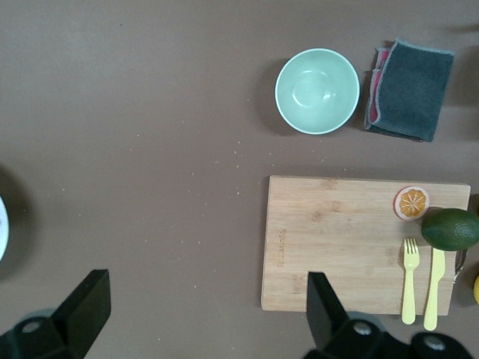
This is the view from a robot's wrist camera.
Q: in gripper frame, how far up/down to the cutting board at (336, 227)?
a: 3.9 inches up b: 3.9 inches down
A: b
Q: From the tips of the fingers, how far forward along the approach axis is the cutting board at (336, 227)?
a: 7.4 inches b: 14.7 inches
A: b
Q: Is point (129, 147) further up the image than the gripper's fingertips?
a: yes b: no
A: a
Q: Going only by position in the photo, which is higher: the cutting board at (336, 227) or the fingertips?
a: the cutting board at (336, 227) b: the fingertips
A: a
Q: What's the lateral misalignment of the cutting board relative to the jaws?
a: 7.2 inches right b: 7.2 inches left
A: a
